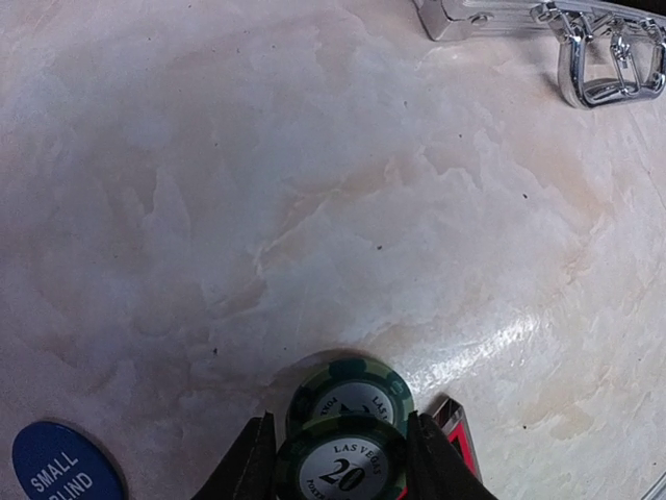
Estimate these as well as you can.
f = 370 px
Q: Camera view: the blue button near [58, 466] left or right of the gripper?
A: left
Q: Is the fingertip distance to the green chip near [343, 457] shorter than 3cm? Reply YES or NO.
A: YES.
